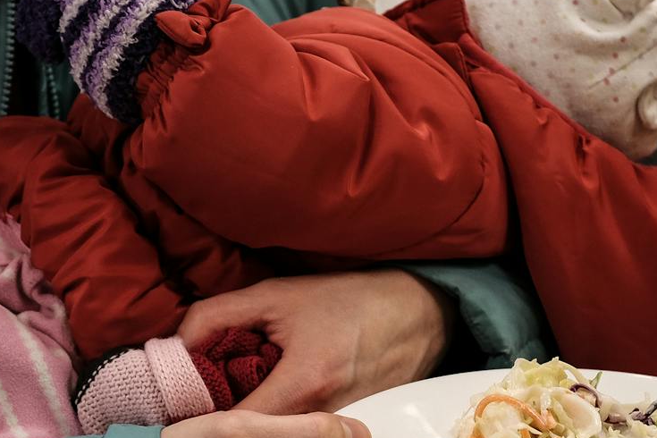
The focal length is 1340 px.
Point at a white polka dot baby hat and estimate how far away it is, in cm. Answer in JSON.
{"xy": [565, 29], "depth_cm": 65.5}
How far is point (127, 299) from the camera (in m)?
0.605
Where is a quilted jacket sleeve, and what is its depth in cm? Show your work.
Pixel: (318, 135)
Opposite edges: (140, 80), (504, 194)
Span in the image = sqrt((504 - 140)**2 + (194 - 80)**2) = 381 px
Actual span ~ 16.8 cm
Depth = focal length * actual span / span in the image = 1340 * 16.8 / 381 = 59.1 cm
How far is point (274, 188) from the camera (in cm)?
57.9
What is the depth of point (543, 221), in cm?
64.6
